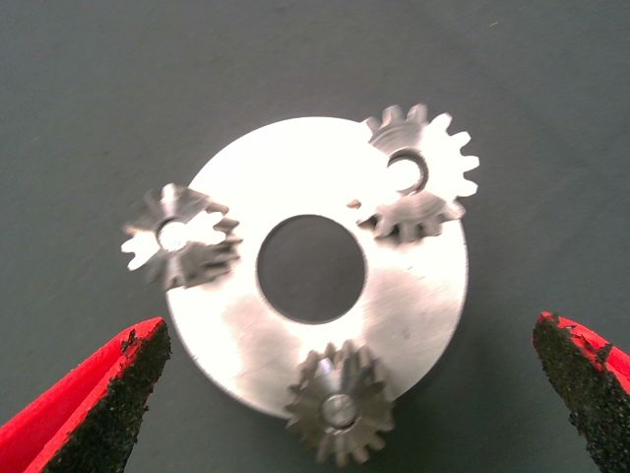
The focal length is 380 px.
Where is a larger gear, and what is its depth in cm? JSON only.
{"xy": [416, 209], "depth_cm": 13.7}
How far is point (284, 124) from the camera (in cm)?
17.2
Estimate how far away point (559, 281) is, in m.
0.165
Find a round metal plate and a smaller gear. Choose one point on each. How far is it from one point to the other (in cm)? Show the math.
Round metal plate: at (300, 167), depth ≈ 17.0 cm
Smaller gear: at (182, 238), depth ≈ 14.8 cm
Offset in the image plane ≈ 5.5 cm
Depth offset = 17.0 - 14.8 = 2.2 cm
Total distance = sqrt(offset in the image plane^2 + depth offset^2) = sqrt(5.5^2 + 2.2^2) = 5.9 cm
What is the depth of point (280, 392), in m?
0.166
